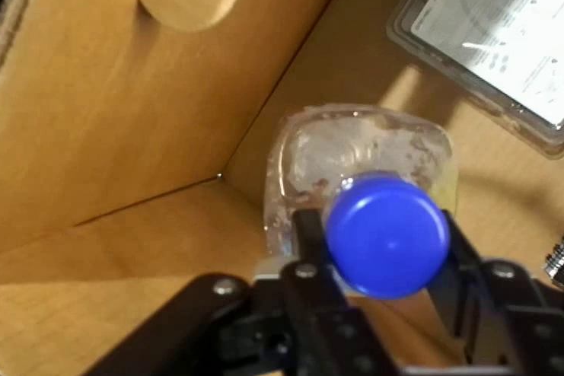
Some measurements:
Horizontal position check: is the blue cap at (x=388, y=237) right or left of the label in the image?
left

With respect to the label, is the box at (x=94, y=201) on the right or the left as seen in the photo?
left

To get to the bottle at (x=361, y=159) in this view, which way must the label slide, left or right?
left

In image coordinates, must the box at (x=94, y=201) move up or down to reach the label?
up

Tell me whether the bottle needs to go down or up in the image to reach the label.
up

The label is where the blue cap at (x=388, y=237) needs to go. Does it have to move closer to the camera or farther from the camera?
farther

